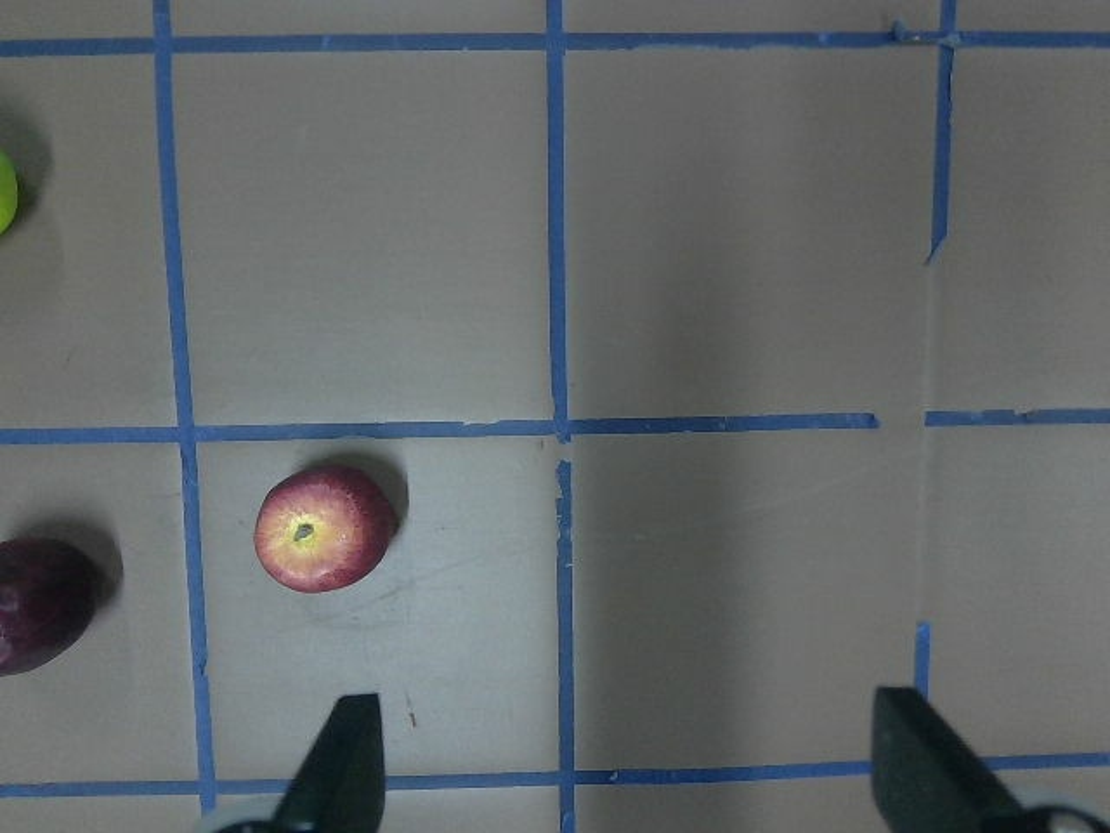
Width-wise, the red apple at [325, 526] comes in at 0.08 metres.
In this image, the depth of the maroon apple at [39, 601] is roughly 0.46 metres.
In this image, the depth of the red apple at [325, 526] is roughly 0.46 metres.
